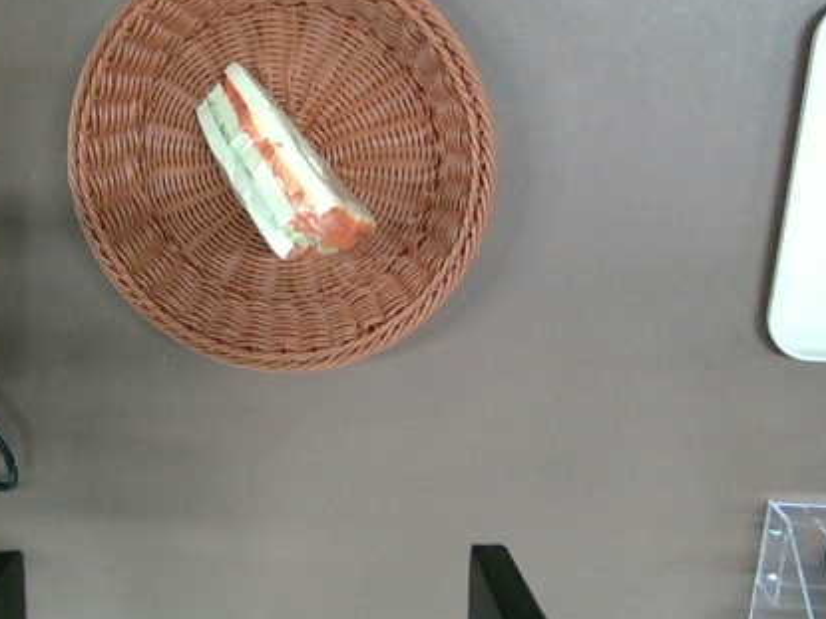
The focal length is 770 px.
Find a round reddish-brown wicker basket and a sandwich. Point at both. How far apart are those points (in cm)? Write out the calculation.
Round reddish-brown wicker basket: at (158, 273), depth: about 56.8 cm
Sandwich: at (281, 166), depth: about 47.1 cm
Offset in the image plane: about 12.1 cm
Depth offset = 56.8 - 47.1 = 9.7 cm
Total distance = sqrt(offset in the image plane^2 + depth offset^2) = sqrt(12.1^2 + 9.7^2) = 15.5 cm
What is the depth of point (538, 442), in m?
0.611
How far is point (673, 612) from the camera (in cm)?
63.5
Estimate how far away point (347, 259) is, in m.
0.576
